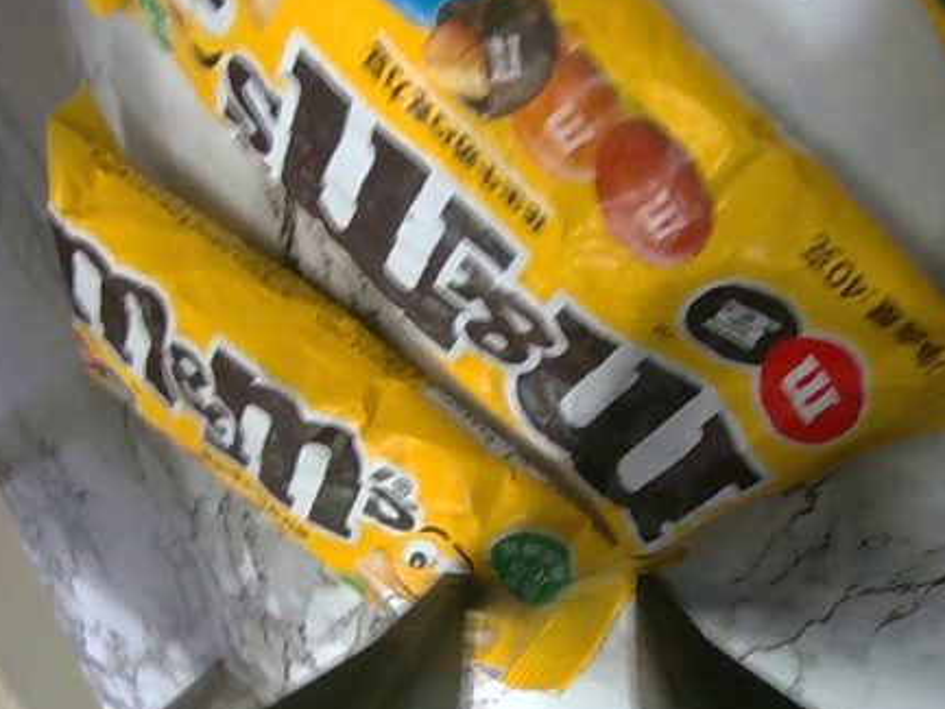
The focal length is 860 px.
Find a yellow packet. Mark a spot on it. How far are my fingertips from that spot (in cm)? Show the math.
Where the fingertips would meet: pixel (549, 597), depth ≈ 14.9 cm
Yellow packet: pixel (265, 380), depth ≈ 13.7 cm
Ahead = object depth − fingertip depth = 13.7 − 14.9 = -1.2 cm
Right of the fingertips ≈ -4.5 cm
Down from the fingertips ≈ -3.6 cm
Distance = √(ahead² + right² + down²) = √((-1.2)² + (-4.5)² + (-3.6)²) = 5.9 cm
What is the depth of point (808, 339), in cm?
8.8
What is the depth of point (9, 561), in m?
0.166
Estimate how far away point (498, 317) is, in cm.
10.6
